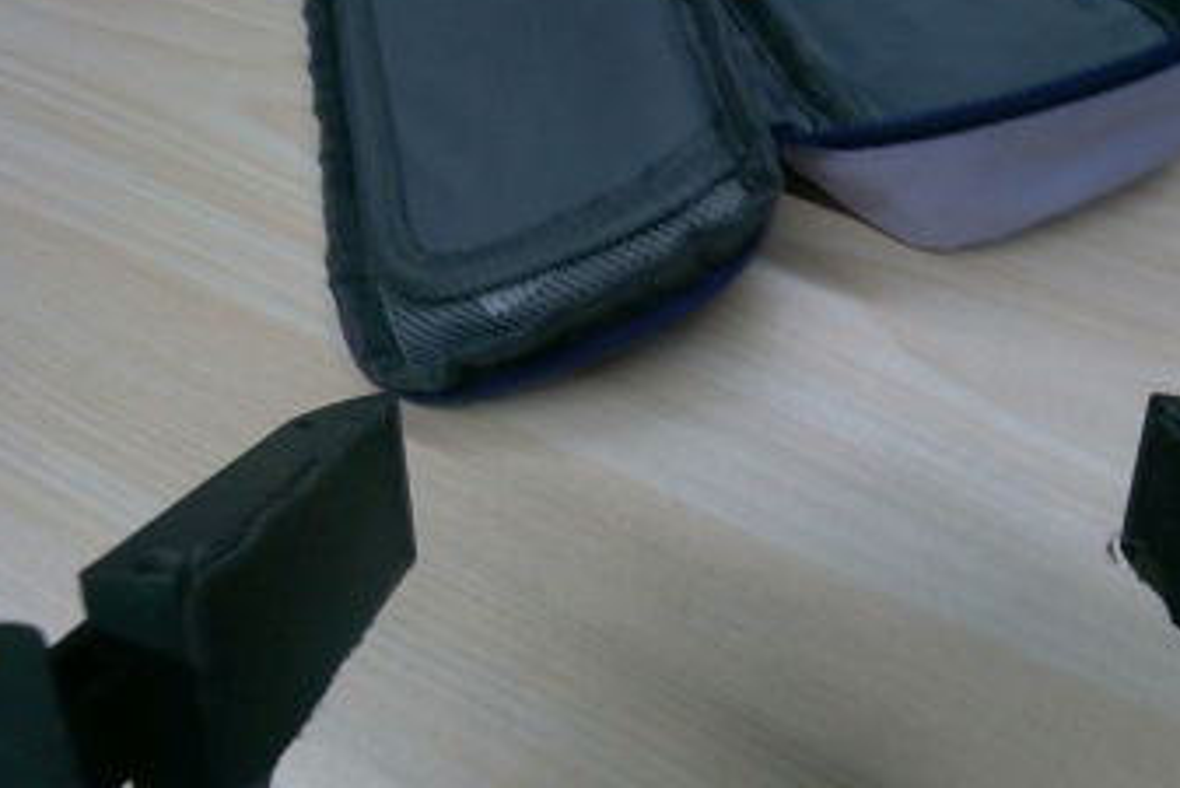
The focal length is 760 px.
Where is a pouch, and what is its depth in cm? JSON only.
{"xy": [908, 78], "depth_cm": 20.5}
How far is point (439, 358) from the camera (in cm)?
15.5
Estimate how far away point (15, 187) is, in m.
0.198
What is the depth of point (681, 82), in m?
0.165
